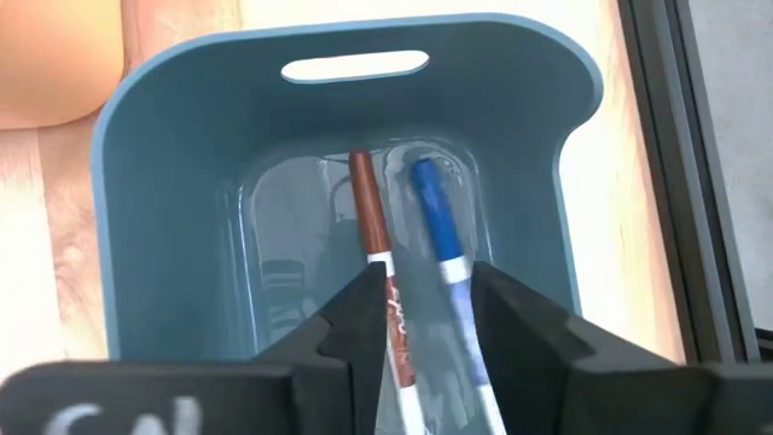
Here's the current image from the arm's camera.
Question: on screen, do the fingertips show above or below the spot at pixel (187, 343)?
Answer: The fingertips appear above the spot at pixel (187, 343) in the picture.

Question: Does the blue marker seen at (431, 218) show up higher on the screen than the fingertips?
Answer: Yes.

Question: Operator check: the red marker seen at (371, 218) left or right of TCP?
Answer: Left, no doubt.

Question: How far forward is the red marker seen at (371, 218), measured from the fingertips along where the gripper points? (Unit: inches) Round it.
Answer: That'd be 2 inches.

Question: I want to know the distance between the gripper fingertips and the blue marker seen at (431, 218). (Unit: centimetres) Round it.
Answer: Looks like 6 centimetres.

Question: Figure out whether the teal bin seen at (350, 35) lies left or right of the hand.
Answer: It's left for the teal bin seen at (350, 35).

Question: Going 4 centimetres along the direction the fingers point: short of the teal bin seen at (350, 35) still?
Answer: No

